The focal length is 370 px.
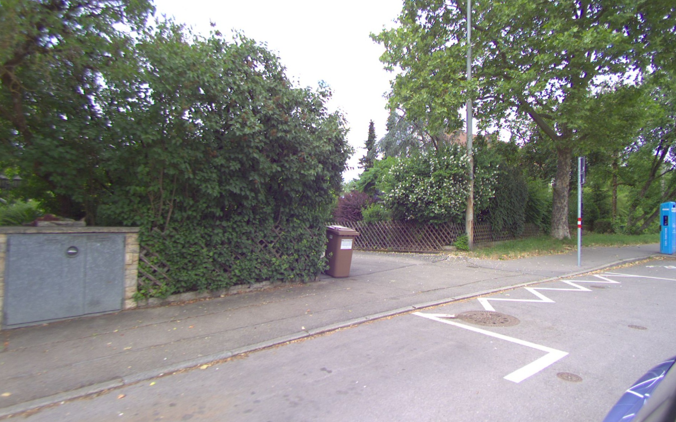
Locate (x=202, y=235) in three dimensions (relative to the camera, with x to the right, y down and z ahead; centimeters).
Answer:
(-217, 37, 599)

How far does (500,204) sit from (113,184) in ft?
43.2

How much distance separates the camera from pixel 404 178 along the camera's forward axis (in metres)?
12.9

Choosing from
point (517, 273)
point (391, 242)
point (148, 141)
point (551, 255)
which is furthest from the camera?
point (391, 242)

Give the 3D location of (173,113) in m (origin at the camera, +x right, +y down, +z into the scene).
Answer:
(-2.21, -1.27, 5.03)

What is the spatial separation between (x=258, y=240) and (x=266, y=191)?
2.76 feet

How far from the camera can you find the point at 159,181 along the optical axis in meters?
5.30

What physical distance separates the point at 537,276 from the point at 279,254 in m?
5.95

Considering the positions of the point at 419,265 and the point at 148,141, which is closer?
the point at 148,141

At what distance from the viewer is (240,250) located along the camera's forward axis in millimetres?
6383

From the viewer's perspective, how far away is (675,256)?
12.4 metres

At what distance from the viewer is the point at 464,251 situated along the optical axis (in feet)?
39.8

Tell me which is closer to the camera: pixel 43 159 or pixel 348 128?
pixel 43 159

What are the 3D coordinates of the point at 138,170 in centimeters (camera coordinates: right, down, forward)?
(-271, -53, 508)

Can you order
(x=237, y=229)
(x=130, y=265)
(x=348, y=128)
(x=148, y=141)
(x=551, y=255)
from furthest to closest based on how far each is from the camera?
(x=551, y=255), (x=348, y=128), (x=237, y=229), (x=130, y=265), (x=148, y=141)

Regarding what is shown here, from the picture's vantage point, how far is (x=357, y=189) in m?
16.7

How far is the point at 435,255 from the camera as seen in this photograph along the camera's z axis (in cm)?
1178

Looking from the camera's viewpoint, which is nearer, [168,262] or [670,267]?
[168,262]

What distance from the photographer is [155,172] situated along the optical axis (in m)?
5.19

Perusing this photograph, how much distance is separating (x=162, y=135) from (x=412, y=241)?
32.6 ft

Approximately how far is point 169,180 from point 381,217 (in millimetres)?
9951

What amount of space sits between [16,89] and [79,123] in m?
0.73

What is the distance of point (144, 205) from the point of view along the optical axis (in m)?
5.39
